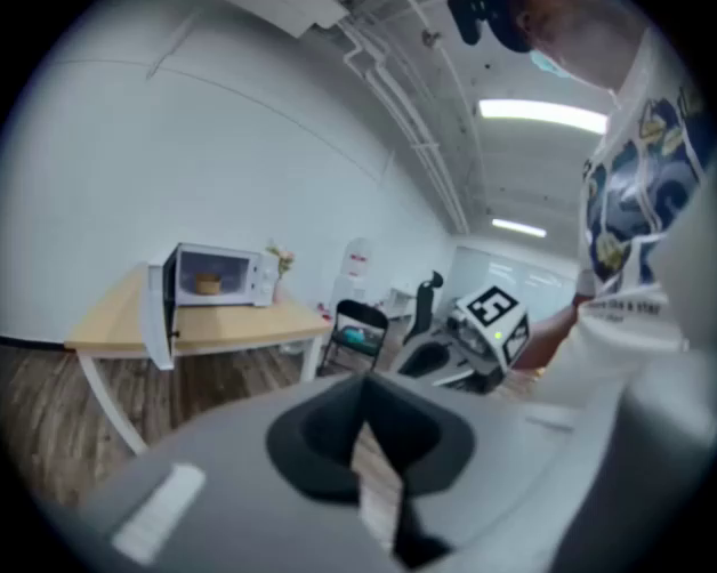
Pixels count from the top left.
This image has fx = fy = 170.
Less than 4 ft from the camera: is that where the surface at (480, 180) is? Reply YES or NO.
NO.
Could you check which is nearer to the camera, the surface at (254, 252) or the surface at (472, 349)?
The surface at (472, 349).
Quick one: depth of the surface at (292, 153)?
4.1 ft.
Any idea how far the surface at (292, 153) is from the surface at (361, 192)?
3.1 ft.
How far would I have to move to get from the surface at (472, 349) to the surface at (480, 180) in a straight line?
16.4 ft.
